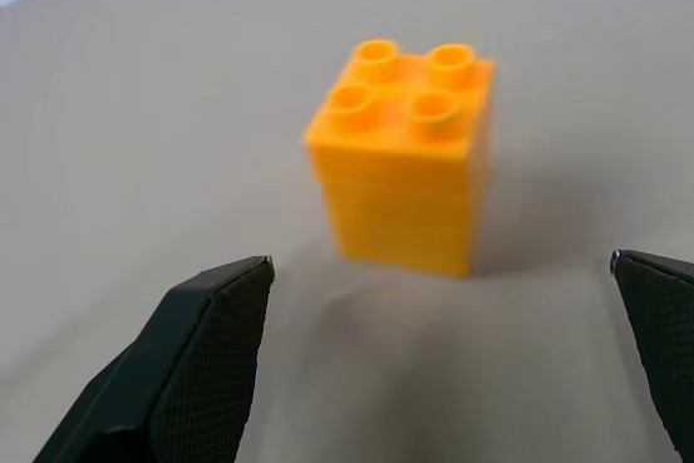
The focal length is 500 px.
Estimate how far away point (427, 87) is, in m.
0.096
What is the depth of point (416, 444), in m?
0.088
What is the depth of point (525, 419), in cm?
9.1
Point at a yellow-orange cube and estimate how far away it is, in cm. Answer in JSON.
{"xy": [402, 156], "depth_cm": 8.7}
